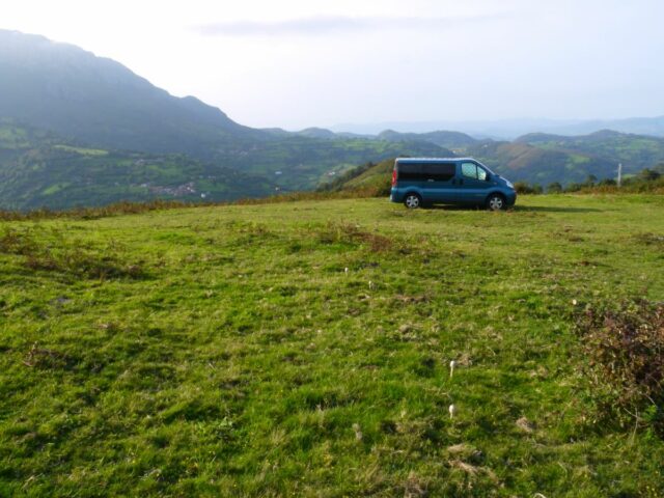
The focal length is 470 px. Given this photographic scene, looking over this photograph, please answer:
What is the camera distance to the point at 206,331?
8.34 metres

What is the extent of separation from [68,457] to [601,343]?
6609 millimetres

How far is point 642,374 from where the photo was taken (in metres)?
5.80

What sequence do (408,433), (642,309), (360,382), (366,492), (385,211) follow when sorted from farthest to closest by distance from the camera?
(385,211)
(642,309)
(360,382)
(408,433)
(366,492)

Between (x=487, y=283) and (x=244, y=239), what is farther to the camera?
(x=244, y=239)

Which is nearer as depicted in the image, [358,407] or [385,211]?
[358,407]

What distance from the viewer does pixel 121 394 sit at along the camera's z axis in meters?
6.08

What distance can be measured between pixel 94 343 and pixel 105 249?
787 cm

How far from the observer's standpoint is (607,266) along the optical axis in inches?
555

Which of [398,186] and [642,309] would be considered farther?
[398,186]

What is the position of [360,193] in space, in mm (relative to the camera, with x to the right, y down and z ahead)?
(2405, -4678, 40000)

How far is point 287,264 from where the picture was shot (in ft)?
43.7

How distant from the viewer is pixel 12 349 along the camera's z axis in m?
6.98

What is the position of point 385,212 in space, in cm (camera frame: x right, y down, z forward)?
(301, -207, 2670)

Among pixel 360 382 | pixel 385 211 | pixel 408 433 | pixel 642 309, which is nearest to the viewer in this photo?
pixel 408 433

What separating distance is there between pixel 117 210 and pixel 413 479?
28.7m

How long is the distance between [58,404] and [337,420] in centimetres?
338

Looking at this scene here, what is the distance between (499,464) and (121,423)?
13.9 feet

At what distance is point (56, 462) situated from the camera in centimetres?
481

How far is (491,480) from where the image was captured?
15.7 ft

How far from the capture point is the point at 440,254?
14.3 metres

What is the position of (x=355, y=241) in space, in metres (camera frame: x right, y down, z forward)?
(0.78, -0.26, 15.84)

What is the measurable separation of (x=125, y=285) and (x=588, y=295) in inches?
413
